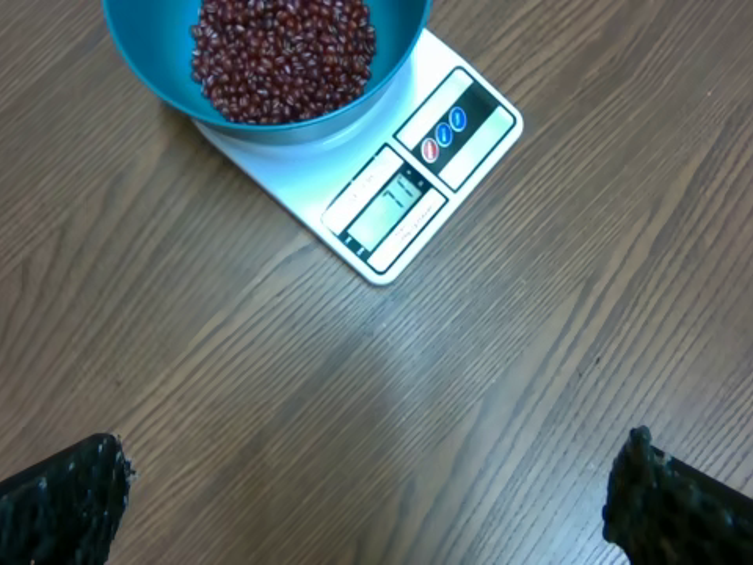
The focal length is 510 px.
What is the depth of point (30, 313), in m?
0.331
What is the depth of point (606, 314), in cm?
34.2
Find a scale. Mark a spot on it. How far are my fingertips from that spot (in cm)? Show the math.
Where the fingertips would meet: at (370, 464), depth ≈ 9.5 cm
Scale: at (371, 182), depth ≈ 32.7 cm
Forward = object depth − fingertip depth = 32.7 − 9.5 = 23.2 cm
Right of the fingertips ≈ -0.2 cm
Down from the fingertips ≈ -9.9 cm
Total distance = √(forward² + right² + down²) = √(23.2² + (-0.2)² + (-9.9)²) = 25.2 cm
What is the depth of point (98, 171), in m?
0.343
